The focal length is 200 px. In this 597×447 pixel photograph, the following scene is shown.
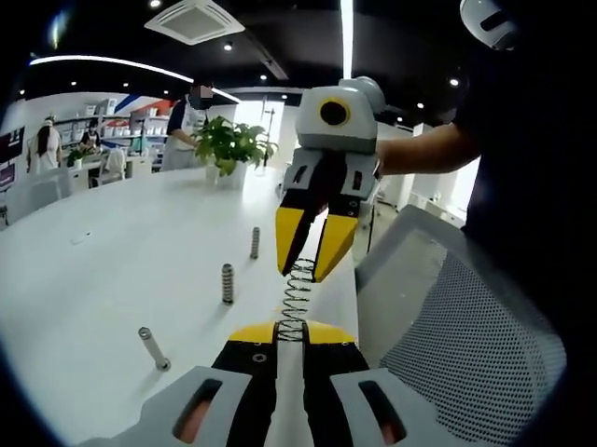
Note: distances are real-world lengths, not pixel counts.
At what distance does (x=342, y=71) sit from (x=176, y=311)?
485.2 centimetres

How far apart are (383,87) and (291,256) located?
4907mm

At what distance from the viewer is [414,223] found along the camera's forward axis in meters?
0.299

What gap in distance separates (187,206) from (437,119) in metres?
5.786

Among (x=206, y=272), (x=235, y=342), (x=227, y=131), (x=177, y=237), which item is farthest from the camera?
(x=227, y=131)

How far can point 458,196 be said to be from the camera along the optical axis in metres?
3.348

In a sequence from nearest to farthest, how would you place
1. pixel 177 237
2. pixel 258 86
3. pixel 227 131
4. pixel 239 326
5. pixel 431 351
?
pixel 431 351 → pixel 239 326 → pixel 177 237 → pixel 227 131 → pixel 258 86

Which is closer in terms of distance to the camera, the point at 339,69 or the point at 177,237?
the point at 177,237

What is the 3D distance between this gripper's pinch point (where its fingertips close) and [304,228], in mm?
66

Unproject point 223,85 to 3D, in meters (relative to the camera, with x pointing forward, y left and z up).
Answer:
(4.259, 2.064, 4.196)

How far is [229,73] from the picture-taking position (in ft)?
12.059

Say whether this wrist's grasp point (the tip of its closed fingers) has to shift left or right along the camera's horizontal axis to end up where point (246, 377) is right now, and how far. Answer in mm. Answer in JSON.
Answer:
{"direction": "left", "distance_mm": 20}

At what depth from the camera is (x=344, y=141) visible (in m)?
0.167

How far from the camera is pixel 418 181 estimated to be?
4106 millimetres

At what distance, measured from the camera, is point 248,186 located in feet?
3.016

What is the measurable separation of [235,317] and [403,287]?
0.243 m

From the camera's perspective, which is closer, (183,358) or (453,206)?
(183,358)

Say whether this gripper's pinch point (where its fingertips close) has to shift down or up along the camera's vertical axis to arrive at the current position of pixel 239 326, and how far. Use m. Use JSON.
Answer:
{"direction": "down", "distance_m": 0.054}

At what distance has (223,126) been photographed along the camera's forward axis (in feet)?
2.429

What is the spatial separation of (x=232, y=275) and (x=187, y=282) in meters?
0.092

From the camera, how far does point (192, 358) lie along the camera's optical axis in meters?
0.150

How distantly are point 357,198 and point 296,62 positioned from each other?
4.788m

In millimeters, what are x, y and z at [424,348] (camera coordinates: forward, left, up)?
(145, -135, -123)

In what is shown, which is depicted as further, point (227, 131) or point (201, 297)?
point (227, 131)

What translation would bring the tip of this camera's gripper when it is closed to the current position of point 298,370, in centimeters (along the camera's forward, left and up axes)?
(5.0, 0.0, -8.4)

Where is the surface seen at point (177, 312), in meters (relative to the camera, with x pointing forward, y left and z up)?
(0.201, 0.147, -0.102)

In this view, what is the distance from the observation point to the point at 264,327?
0.093 meters
